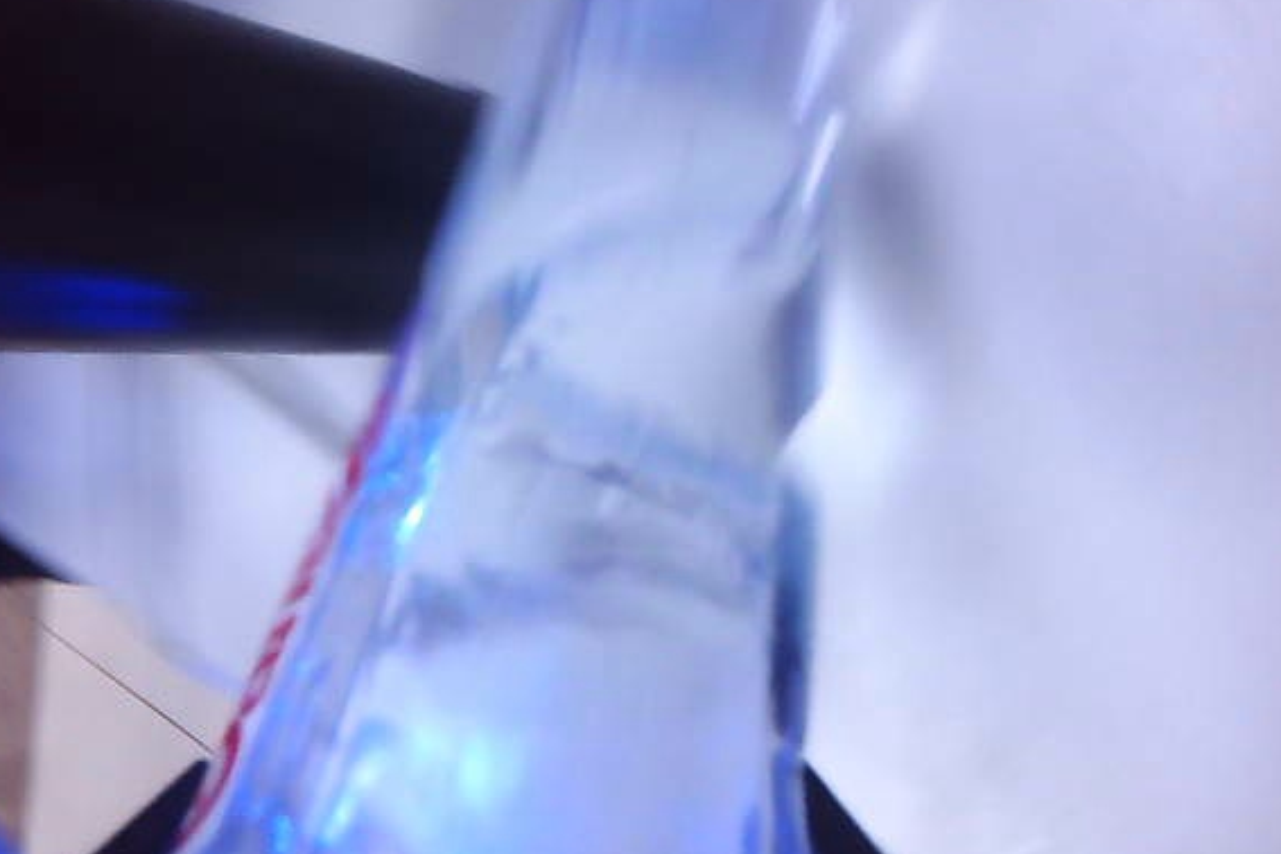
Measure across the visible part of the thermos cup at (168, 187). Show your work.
Real size ~ 6.0 cm
Edges: (164, 349), (173, 1)
Size in pixels = sqrt((173 - 164)**2 + (349 - 1)**2) = 348 px
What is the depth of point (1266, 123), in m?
0.161
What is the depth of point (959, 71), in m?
0.189
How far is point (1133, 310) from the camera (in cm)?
17.4
